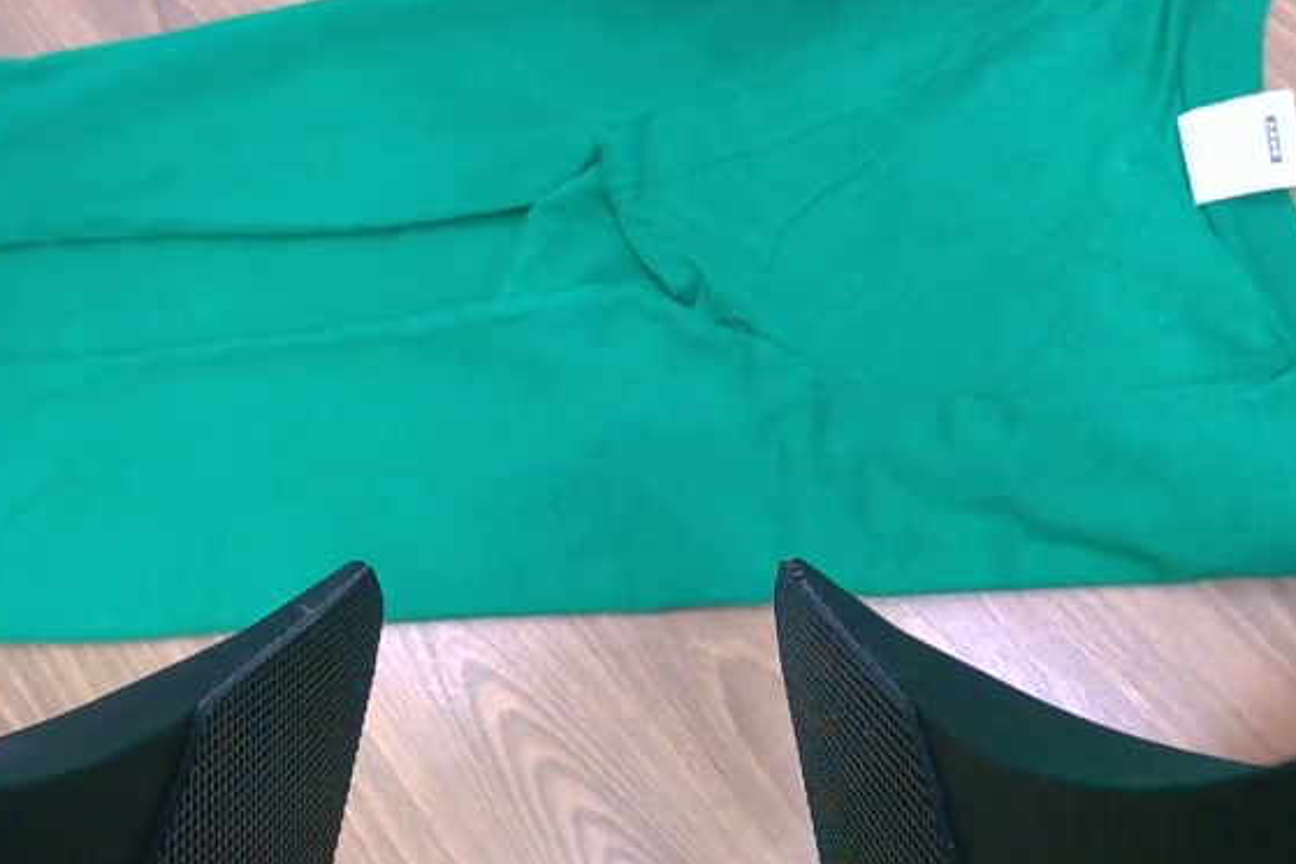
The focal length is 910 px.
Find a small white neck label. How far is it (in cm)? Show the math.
Pixel: (1243, 144)
Edge pixels: (1234, 100), (1251, 194)
Apparent size = sqrt((1251 - 1234)^2 + (194 - 100)^2) = 96 px
True size: about 3.2 cm
Distance from the camera = focal length * true size / apparent size = 910 * 3.2 / 96 = 30.3 cm
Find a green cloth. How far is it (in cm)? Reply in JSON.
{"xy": [627, 283], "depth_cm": 32.5}
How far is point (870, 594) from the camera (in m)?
0.290
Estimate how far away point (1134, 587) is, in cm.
27.7
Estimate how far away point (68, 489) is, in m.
0.354
